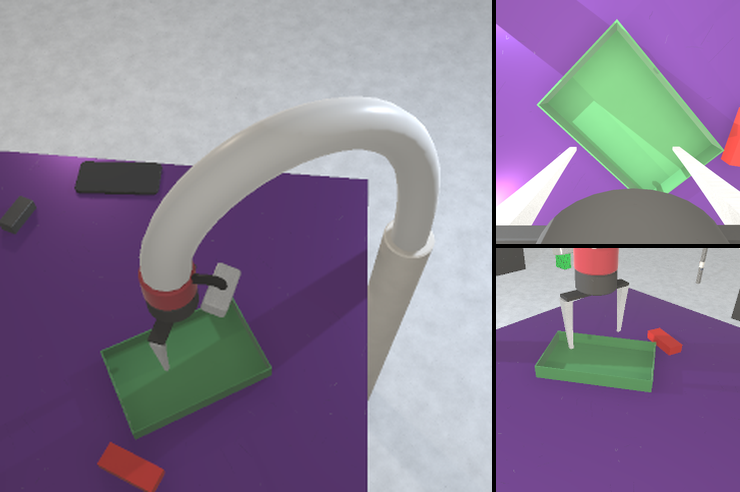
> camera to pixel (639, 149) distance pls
~230 mm.
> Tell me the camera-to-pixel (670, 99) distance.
~211 mm.
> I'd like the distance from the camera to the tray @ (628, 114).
~217 mm.
